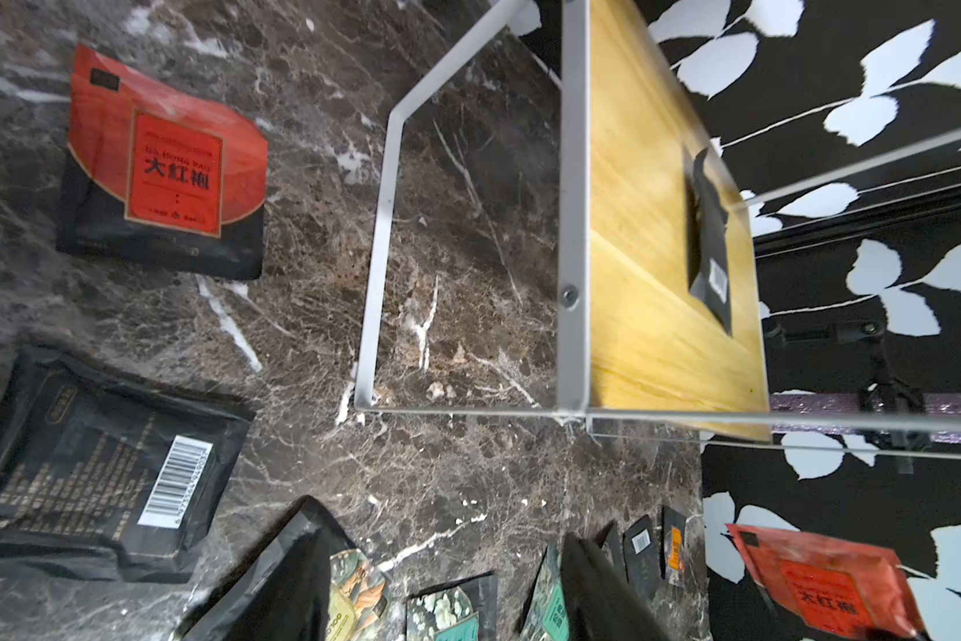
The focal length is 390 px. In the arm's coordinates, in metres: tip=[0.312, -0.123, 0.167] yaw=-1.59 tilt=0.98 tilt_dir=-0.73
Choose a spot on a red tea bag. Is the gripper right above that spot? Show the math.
Red tea bag: at (834, 580)
Spot straight below the gripper: (258, 488)
Gap right in the picture ≈ 0.232 m
Gap up in the picture ≈ -0.048 m
Picture right, in the arm's axes = (cos(yaw), sin(yaw)) = (cos(-1.59), sin(-1.59)) = (-0.019, -1.000)
Picture up, in the arm's axes = (-sin(yaw), cos(yaw)) = (1.000, -0.019)
Move = gap right × picture right + gap up × picture up = 0.232 × (-0.019, -1.000) + (-0.048) × (1.000, -0.019) = (-0.052, -0.231) m
Target = tip + move = (0.312, -0.123) + (-0.052, -0.231) = (0.260, -0.354) m
Length of the move = √((-0.052)² + (-0.231)²) = 0.237 m
Lined up (within 0.02 m)? 0.237 ≥ 0.02, so no
